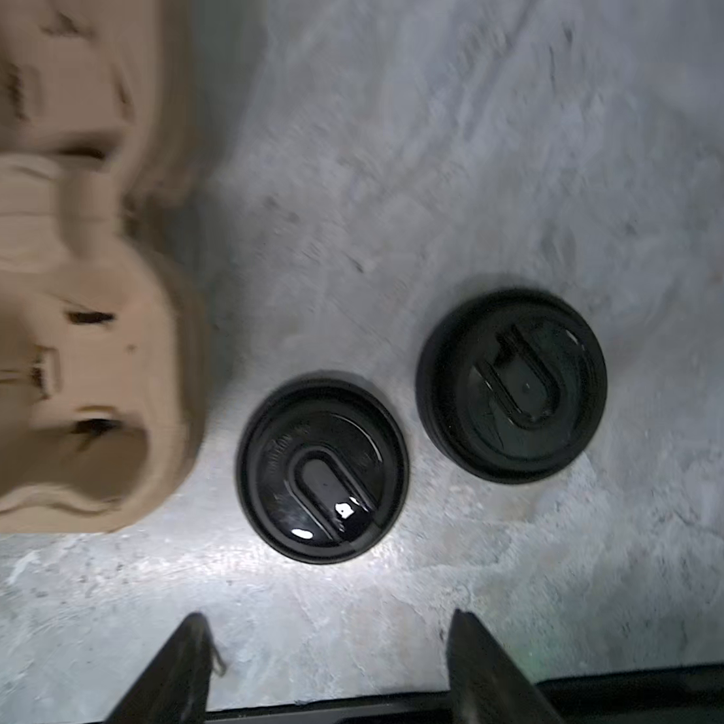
Q: Starting at the brown pulp cup carrier in the picture, which horizontal direction leads away from the black sip lid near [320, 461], left or right?
A: Left
Q: Asked to hand over the left-hand one of the two as seen in the picture, which would you give, the brown pulp cup carrier or the black sip lid?
A: The brown pulp cup carrier
Q: Suppose the wrist-camera picture is spun 180 degrees. Of the brown pulp cup carrier or the black sip lid, which ends up closer to the image's top?
A: The black sip lid
